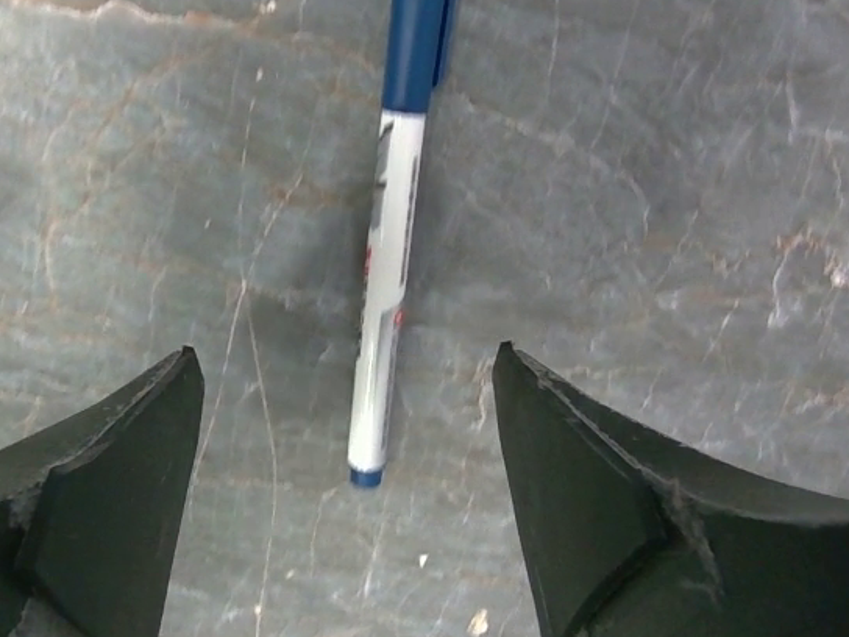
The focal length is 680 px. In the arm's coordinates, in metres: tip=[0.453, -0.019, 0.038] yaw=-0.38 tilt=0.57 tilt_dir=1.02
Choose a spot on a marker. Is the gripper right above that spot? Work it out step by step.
Marker: pixel (392, 239)
Going straight down, the gripper lands at: (337, 316)
Gap right in the image ≈ 0.013 m
Gap up in the image ≈ 0.024 m
Image right, in the arm's axes = (cos(yaw), sin(yaw)) = (cos(-0.38), sin(-0.38)) = (0.929, -0.371)
Image up, in the arm's axes = (-sin(yaw), cos(yaw)) = (0.371, 0.929)
Move = gap right × image right + gap up × image up = 0.013 × (0.929, -0.371) + 0.024 × (0.371, 0.929) = (0.021, 0.017) m
New position = tip + move = (0.453, -0.019) + (0.021, 0.017) = (0.474, -0.002) m
Distance to move = √(0.021² + 0.017²) = 0.027 m
Lined up (within 0.02 m)? 0.027 ≥ 0.02, so no
